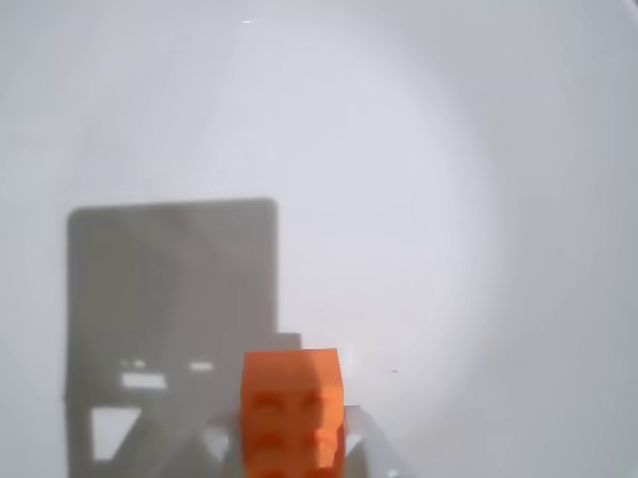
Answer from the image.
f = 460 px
The extra depth of the spot at pixel <159, 81> over the spot at pixel <594, 215> is 3.2 cm.
The glossy white plate at <422, 105> sits 12.2 cm from the camera.
The distance from the camera to the studded brick at <294, 441> comes out to 10.0 cm.
A string stretched from the studded brick at <294, 441> to the glossy white plate at <422, 105> would measure 8.7 cm.
In camera coordinates, the spot at pixel <623, 457> has a depth of 9.9 cm.
Relative to the camera, the spot at pixel <278, 138> is deeper than the spot at pixel <274, 403> by 3.2 cm.
From the lens, the spot at pixel <559, 352> is about 10.5 cm away.
